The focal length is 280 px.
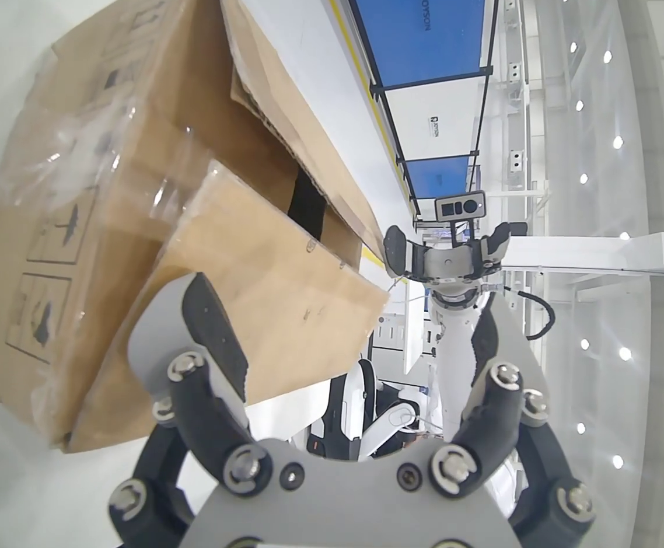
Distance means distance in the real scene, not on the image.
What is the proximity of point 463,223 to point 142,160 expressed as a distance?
14.71 inches

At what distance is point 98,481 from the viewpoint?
245 mm

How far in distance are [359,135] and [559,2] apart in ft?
20.147

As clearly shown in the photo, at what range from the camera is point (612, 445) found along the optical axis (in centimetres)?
437.2

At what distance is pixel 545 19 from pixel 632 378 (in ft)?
22.869

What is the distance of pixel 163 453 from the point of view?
7.5 cm

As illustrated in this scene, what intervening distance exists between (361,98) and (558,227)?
5497 millimetres

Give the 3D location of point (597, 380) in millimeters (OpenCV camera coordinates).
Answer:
(5226, 2116, 4848)

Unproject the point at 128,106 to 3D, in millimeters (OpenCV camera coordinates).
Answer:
(-88, -72, 122)

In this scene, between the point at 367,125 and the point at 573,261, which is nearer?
the point at 367,125

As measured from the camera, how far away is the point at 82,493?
232 millimetres

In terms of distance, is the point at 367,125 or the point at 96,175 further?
the point at 367,125

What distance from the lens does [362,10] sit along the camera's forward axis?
208.2 cm

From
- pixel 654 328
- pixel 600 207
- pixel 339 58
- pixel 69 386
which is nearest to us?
pixel 69 386

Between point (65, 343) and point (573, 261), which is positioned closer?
point (65, 343)

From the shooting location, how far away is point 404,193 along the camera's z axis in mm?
4405

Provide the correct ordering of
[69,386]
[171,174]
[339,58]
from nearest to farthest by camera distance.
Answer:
[69,386] < [171,174] < [339,58]

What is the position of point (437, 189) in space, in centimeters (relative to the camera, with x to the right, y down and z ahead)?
(173.2, -138.4, 450.3)

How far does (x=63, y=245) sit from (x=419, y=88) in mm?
3347

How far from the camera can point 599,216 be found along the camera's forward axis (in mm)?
4765

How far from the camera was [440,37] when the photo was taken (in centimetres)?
218.0

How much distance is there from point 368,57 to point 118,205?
3.080m

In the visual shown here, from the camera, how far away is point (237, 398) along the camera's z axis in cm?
8.6
